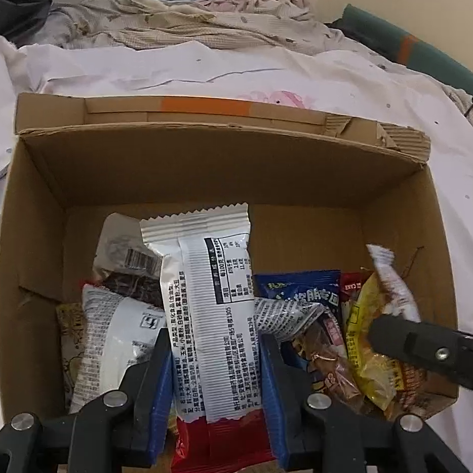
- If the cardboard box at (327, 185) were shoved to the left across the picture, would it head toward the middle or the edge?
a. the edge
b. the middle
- b. the middle
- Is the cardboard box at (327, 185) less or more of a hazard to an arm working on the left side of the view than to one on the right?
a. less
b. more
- a. less
